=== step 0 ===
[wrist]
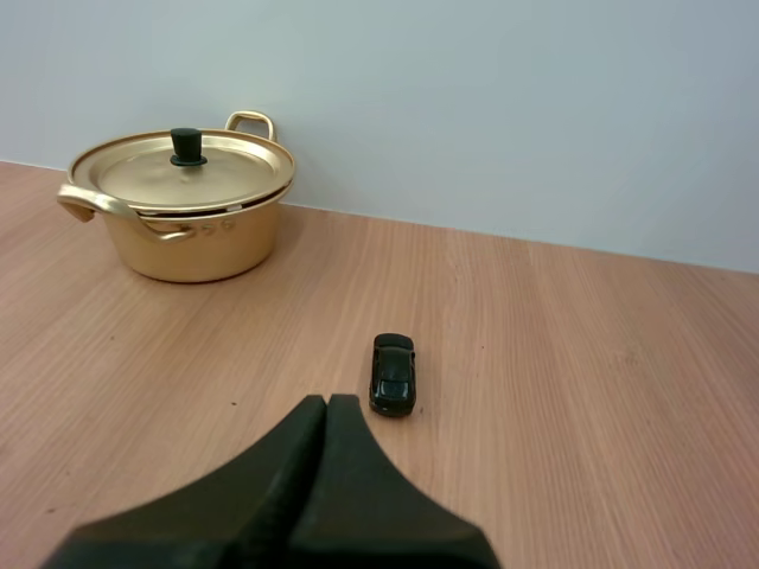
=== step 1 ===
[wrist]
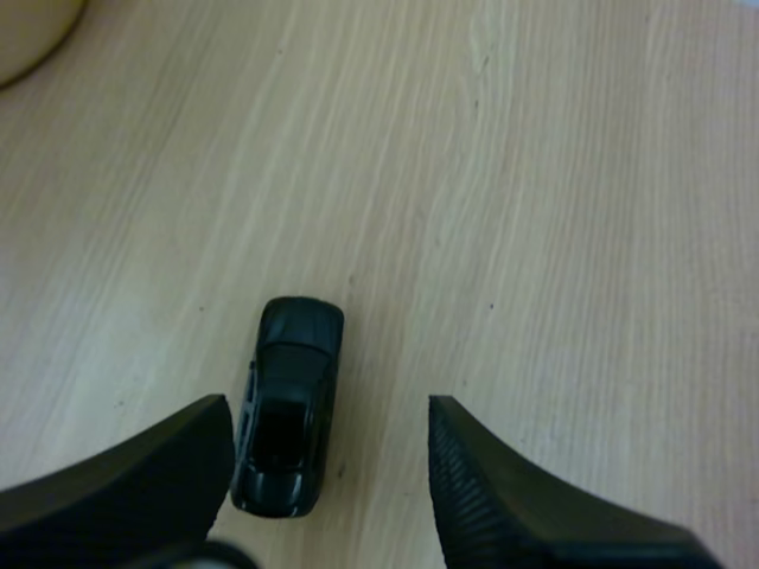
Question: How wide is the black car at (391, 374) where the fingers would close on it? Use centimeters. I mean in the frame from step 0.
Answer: 2.6 cm.

